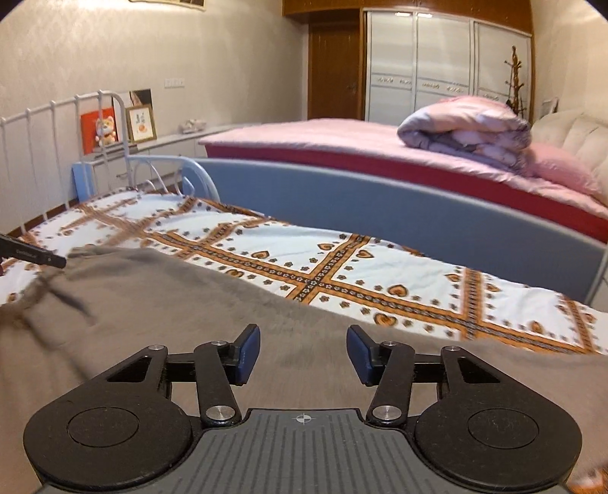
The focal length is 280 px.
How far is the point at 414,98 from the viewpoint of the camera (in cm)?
281.6

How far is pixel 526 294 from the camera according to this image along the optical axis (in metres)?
0.310

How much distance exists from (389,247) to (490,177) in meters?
0.610

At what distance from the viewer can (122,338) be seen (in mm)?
234

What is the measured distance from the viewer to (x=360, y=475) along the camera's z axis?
0.039m

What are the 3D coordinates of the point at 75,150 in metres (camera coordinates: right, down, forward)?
(-1.714, -0.842, 1.482)

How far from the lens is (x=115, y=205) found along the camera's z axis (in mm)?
604

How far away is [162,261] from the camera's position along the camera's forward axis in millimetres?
349

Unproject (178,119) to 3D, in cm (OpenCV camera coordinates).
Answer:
(-117.4, -134.4, 223.1)

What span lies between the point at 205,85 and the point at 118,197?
7.838 ft

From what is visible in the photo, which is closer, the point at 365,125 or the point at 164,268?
the point at 164,268

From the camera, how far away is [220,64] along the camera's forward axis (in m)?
2.397

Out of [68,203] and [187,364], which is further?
[68,203]

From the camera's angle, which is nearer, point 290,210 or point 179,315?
point 179,315

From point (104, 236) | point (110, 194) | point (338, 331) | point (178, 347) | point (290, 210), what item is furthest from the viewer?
point (290, 210)

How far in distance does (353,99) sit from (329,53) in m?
0.827

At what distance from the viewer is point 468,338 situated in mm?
252

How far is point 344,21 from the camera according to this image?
282.4 centimetres

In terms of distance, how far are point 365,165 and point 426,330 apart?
772 mm

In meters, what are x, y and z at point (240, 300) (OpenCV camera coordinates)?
(-0.068, 0.039, 0.296)

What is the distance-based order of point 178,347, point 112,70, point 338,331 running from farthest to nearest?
1. point 112,70
2. point 338,331
3. point 178,347

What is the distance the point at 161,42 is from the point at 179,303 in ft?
9.004

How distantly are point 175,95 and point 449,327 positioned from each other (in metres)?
2.797
